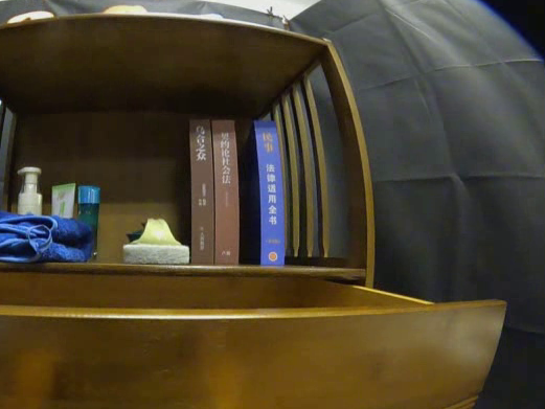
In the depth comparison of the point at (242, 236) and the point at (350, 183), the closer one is the point at (350, 183).
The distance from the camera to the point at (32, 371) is 89 mm.
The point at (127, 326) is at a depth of 108 mm.
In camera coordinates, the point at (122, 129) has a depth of 663 mm.
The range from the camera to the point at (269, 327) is 132 mm.
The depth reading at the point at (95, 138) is 636 mm.
